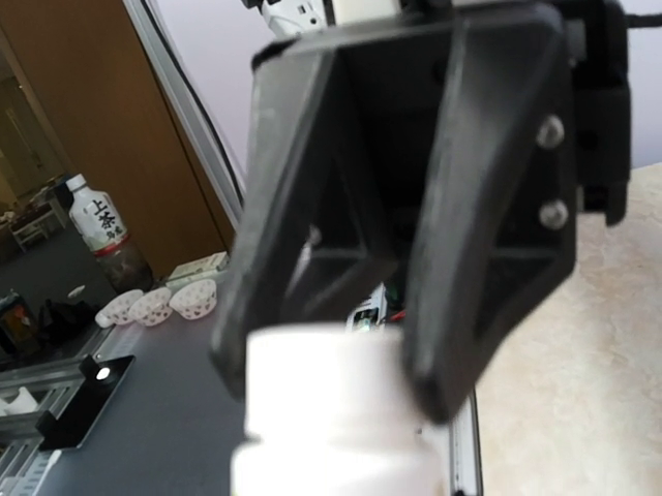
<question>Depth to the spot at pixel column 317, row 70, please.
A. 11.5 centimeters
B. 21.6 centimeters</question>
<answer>A</answer>
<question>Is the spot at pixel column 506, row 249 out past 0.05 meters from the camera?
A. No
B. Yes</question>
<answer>B</answer>
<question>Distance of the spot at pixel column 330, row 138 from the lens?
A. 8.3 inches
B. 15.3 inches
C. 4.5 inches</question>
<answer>C</answer>
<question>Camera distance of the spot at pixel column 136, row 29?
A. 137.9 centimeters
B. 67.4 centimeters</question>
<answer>B</answer>
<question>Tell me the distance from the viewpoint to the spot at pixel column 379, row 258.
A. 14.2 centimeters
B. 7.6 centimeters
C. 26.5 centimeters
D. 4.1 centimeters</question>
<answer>A</answer>
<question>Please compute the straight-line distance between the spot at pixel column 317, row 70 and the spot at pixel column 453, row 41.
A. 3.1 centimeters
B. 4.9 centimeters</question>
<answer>A</answer>
